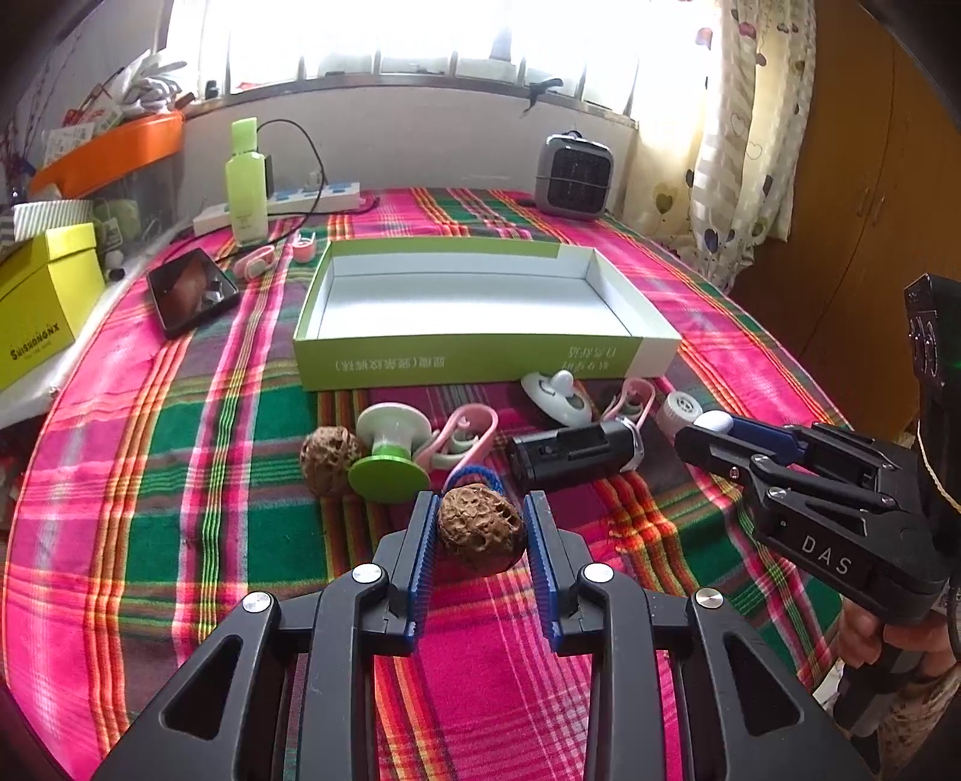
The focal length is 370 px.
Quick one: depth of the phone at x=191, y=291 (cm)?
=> ~24.3 cm
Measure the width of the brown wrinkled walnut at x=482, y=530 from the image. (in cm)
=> ~2.9 cm
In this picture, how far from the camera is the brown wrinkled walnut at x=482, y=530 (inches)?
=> ~3.9 in
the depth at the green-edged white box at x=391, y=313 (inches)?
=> ~10.1 in
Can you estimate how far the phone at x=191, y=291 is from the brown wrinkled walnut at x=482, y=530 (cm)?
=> ~32.6 cm
